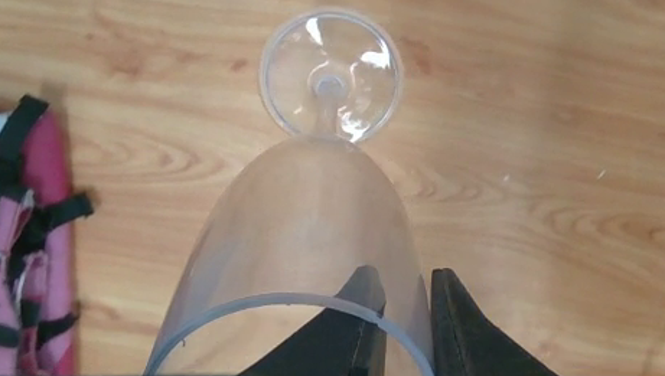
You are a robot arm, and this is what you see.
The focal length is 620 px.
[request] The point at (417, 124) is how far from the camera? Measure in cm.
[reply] I'd say 40.0 centimeters.
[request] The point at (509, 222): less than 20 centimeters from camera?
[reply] no
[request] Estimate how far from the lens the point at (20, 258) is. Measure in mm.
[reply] Close to 399 millimeters.
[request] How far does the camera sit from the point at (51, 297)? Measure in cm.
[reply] 42.1 centimeters.
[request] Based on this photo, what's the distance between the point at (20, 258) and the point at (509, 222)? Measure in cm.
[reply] Best guess: 30.7 centimeters.
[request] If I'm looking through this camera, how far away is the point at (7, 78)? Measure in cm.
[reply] Roughly 41.0 centimeters.
